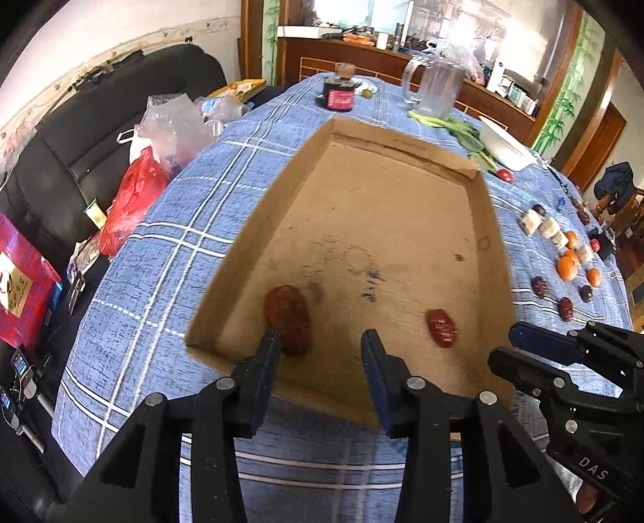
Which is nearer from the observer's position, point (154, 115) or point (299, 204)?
point (299, 204)

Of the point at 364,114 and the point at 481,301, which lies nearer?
the point at 481,301

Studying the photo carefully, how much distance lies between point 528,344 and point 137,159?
76.5 cm

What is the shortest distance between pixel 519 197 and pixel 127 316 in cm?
51.1

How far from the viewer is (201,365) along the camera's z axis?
5.56 inches

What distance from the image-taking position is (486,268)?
0.649ft

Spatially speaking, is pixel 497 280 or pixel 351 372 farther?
pixel 497 280

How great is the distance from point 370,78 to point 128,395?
0.756 metres

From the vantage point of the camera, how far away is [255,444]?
117mm

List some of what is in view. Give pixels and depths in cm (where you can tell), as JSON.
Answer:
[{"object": "cardboard tray", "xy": [489, 225], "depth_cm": 21.2}, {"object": "black sofa", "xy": [81, 133]}, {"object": "dark jar", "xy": [339, 95], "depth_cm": 34.1}, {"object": "clear plastic jug", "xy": [437, 87]}, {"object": "blue checked tablecloth", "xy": [161, 250], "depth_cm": 17.5}]

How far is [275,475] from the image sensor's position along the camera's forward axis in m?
0.108

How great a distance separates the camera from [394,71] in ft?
2.374

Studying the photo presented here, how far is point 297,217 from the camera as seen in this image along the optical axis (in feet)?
0.712

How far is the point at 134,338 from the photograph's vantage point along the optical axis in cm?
13.5

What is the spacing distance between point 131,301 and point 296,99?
405 millimetres

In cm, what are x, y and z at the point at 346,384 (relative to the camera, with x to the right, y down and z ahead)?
(1.6, 7.2, 14.6)

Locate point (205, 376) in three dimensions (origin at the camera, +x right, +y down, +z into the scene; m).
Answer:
(-0.075, 0.069, 0.138)

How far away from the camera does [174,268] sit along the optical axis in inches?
6.73
